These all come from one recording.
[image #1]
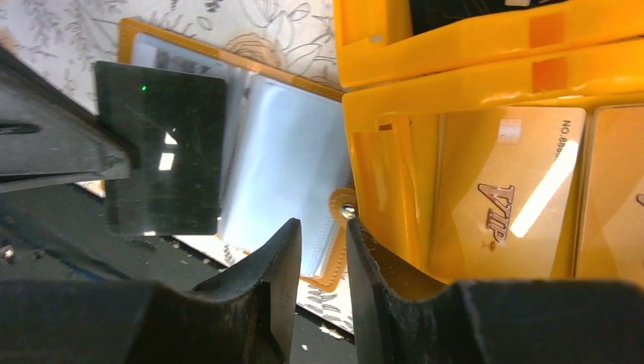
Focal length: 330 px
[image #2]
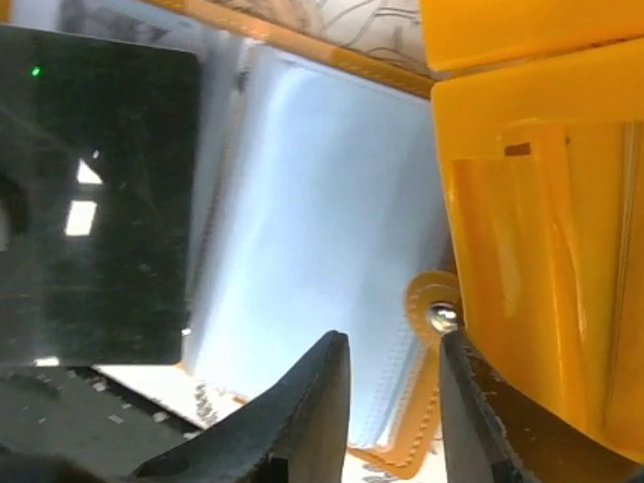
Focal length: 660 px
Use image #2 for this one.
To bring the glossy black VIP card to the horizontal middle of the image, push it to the right.
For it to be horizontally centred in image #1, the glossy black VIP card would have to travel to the right.
